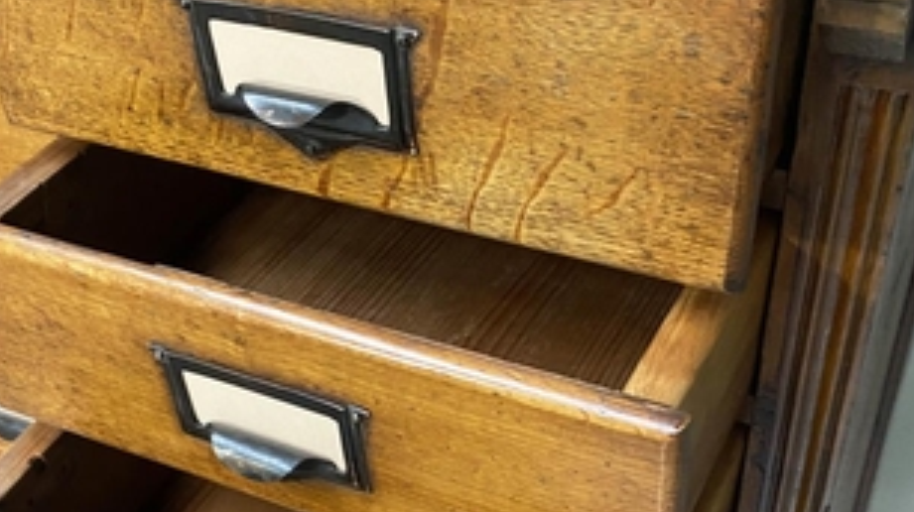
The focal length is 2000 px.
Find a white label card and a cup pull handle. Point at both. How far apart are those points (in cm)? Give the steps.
White label card: pixel (302, 66), depth ≈ 75.8 cm
Cup pull handle: pixel (311, 120), depth ≈ 76.6 cm
Difference across the image ≈ 1.9 cm
Depth difference = 76.6 − 75.8 = 0.8 cm
Distance = √(difference across the image² + depth difference²) = √(1.9² + 0.8²) = 2.1 cm
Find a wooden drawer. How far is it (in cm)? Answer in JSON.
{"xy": [427, 43], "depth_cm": 73.2}
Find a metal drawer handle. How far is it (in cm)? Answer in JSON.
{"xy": [305, 72], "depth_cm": 75.9}
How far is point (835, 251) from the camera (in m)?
0.825
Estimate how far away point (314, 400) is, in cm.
81.2
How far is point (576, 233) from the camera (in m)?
0.753
